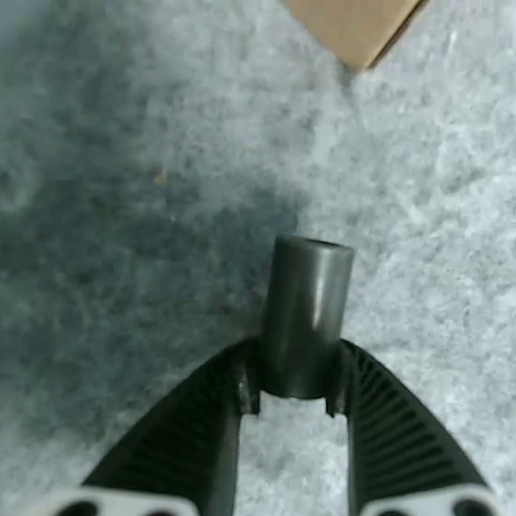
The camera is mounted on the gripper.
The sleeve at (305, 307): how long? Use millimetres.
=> 37 millimetres.
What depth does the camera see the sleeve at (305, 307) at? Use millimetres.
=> 111 millimetres.
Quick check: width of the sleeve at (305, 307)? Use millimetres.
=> 18 millimetres.
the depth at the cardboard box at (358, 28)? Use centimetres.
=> 13.1 centimetres.
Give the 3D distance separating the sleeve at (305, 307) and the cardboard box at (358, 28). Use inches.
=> 3.0 inches.
